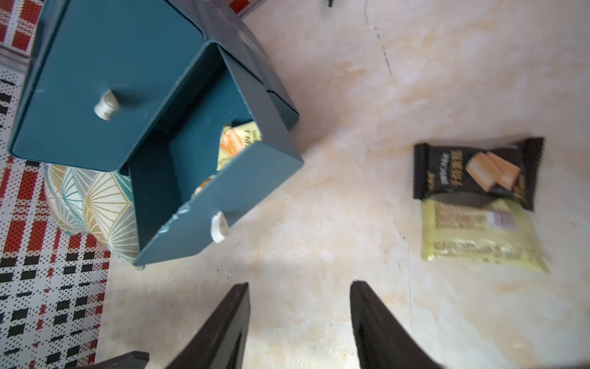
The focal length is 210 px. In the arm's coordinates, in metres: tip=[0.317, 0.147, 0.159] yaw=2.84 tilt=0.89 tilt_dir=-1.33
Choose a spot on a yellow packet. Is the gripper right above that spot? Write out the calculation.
Yellow packet: at (488, 233)
Where the gripper would land: (374, 268)
Gap right in the picture ~ 0.091 m
Gap up in the picture ~ 0.030 m
Picture right, in the arm's axes = (cos(yaw), sin(yaw)) = (cos(2.84), sin(2.84)) = (-0.955, 0.297)
Picture up, in the arm's axes = (-sin(yaw), cos(yaw)) = (-0.297, -0.955)
Move = gap right * picture right + gap up * picture up = 0.091 * (-0.955, 0.297) + 0.030 * (-0.297, -0.955) = (-0.096, -0.002) m
Goal = tip + move = (0.317, 0.147) + (-0.096, -0.002) = (0.221, 0.145) m
Distance to move = sqrt((-0.096)**2 + (-0.002)**2) = 0.096 m
Lined up (within 0.02 m)? 0.096 >= 0.02, so no
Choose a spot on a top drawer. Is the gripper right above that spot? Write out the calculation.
Top drawer: at (126, 46)
Where the gripper would land: (374, 268)
Gap right in the picture ~ -0.125 m
Gap up in the picture ~ 0.157 m
Picture right, in the arm's axes = (cos(yaw), sin(yaw)) = (cos(2.84), sin(2.84)) = (-0.955, 0.297)
Picture up, in the arm's axes = (-sin(yaw), cos(yaw)) = (-0.297, -0.955)
Move = gap right * picture right + gap up * picture up = -0.125 * (-0.955, 0.297) + 0.157 * (-0.297, -0.955) = (0.073, -0.187) m
Goal = tip + move = (0.317, 0.147) + (0.073, -0.187) = (0.390, -0.040) m
Distance to move = sqrt(0.073**2 + (-0.187)**2) = 0.201 m
Lined up (within 0.02 m)? 0.201 >= 0.02, so no
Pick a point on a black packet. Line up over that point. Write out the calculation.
Black packet: at (496, 172)
Where the gripper would land: (374, 268)
Gap right in the picture ~ 0.106 m
Gap up in the picture ~ 0.075 m
Picture right, in the arm's axes = (cos(yaw), sin(yaw)) = (cos(2.84), sin(2.84)) = (-0.955, 0.297)
Picture up, in the arm's axes = (-sin(yaw), cos(yaw)) = (-0.297, -0.955)
Move = gap right * picture right + gap up * picture up = 0.106 * (-0.955, 0.297) + 0.075 * (-0.297, -0.955) = (-0.124, -0.040) m
Goal = tip + move = (0.317, 0.147) + (-0.124, -0.040) = (0.193, 0.107) m
Distance to move = sqrt((-0.124)**2 + (-0.040)**2) = 0.130 m
Lined up before moving (within 0.02 m)? 0.130 >= 0.02, so no
